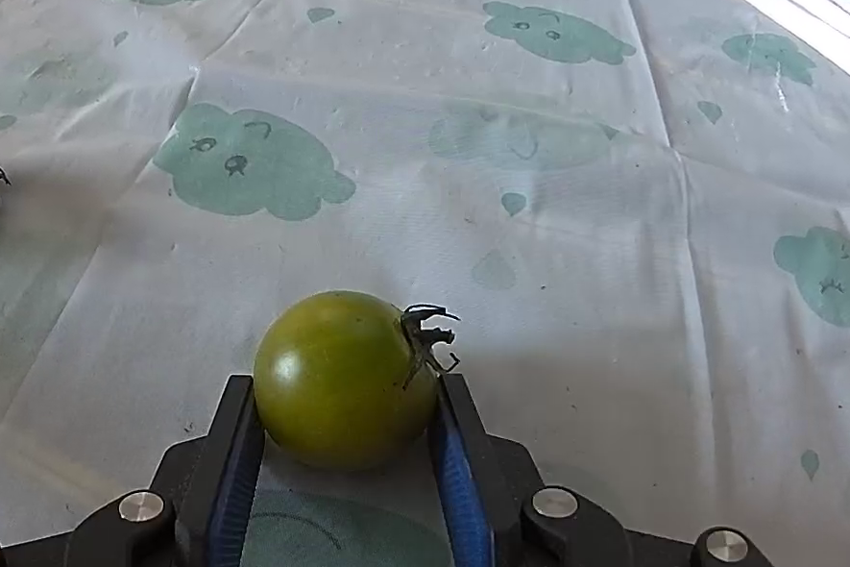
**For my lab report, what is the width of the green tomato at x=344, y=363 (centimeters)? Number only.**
3.4

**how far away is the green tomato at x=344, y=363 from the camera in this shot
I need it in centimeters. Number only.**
10.1

